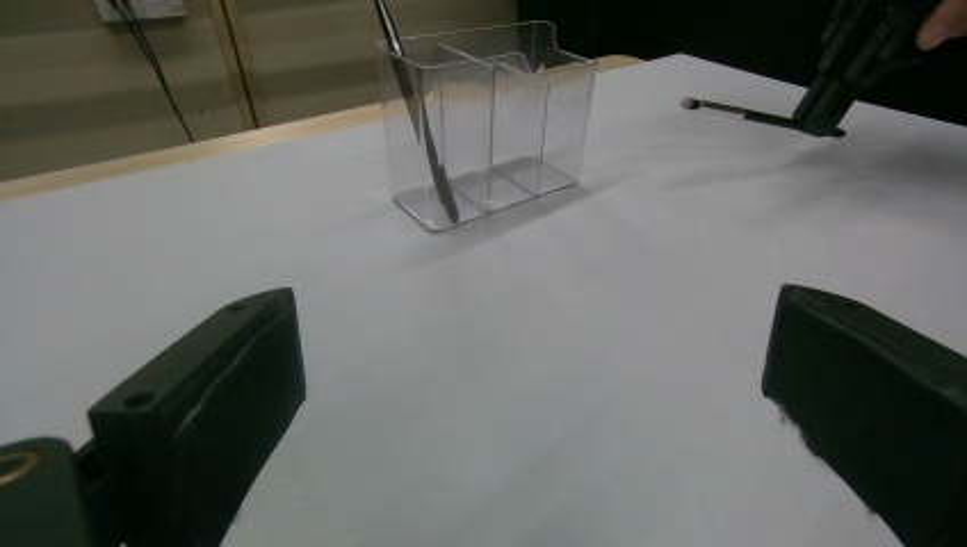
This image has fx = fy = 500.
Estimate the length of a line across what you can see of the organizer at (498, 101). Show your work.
Real span ≈ 13.2 cm
Opposite edges: (385, 139), (586, 113)
Span in pixels = sqrt((586 - 385)^2 + (139 - 113)^2) = 203 px
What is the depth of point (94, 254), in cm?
28.7
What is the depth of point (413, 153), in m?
0.283
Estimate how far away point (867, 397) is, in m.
0.071
